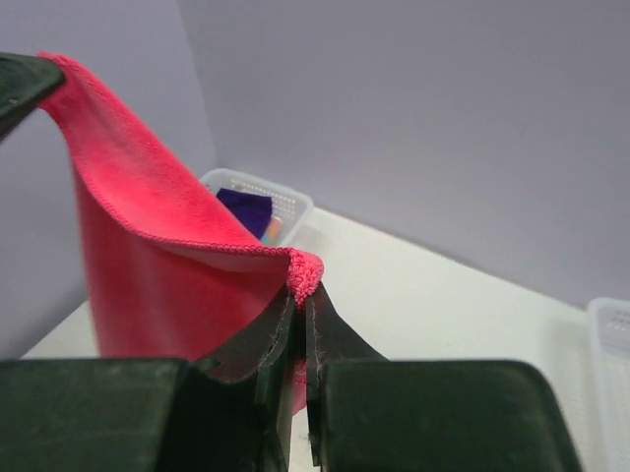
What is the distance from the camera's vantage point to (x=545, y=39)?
1.572ft

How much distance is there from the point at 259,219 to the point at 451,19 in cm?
50.1

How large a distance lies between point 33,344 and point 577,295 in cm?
101.6

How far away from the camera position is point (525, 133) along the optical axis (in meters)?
0.569

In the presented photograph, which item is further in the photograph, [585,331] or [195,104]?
[195,104]

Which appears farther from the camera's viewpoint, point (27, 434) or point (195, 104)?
point (195, 104)

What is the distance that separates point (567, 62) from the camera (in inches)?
19.06

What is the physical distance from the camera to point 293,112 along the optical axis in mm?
765

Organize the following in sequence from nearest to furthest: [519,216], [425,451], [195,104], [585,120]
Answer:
[425,451], [585,120], [519,216], [195,104]

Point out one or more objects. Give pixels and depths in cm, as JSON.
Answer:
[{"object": "purple towel", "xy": [244, 206], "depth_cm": 85.1}, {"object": "striped towel", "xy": [274, 231], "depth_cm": 82.7}, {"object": "white basket", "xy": [286, 196], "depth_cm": 82.4}]

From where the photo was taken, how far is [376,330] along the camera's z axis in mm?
702

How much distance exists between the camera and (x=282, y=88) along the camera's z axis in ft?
2.417

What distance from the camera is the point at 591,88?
1.612 ft

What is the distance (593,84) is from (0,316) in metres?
0.955

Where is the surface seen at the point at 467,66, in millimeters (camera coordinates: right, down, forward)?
(212, -244, 546)

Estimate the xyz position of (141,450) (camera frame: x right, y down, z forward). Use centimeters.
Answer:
(-1.3, 1.6, 2.9)

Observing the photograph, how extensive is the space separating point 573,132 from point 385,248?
40.4cm

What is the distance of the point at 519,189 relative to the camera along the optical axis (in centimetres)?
63.5
